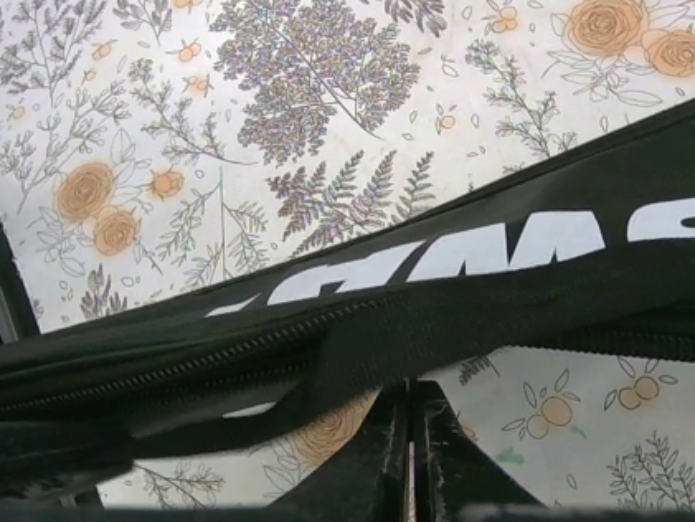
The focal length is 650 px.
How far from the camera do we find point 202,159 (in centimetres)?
37.7

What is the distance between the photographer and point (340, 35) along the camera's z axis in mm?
381

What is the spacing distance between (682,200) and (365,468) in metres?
0.188

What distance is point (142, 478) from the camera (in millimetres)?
305

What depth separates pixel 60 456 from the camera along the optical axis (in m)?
0.133

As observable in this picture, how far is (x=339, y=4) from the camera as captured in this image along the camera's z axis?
0.392 m

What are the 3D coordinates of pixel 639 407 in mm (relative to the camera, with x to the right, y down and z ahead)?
(115, 57, 240)

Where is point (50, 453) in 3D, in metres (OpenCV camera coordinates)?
(-0.059, 0.038, 0.132)

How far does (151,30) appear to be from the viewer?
44.1cm

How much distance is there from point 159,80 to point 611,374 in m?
0.317

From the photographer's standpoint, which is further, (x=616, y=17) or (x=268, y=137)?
(x=268, y=137)

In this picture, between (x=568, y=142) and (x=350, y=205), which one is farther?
(x=350, y=205)

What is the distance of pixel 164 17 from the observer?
1.448ft

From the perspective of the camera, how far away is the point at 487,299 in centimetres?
12.7

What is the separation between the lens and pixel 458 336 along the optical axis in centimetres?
12.2

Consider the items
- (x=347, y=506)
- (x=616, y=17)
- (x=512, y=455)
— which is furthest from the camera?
(x=616, y=17)

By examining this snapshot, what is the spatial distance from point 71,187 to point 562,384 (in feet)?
1.002

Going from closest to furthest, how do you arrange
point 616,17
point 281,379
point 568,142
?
1. point 281,379
2. point 568,142
3. point 616,17

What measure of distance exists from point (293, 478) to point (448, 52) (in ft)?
0.756

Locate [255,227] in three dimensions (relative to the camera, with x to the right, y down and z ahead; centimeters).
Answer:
(-4.7, -1.7, 34.4)

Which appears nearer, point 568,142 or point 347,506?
point 347,506

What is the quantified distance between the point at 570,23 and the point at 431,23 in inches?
2.94

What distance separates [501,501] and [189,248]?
297mm
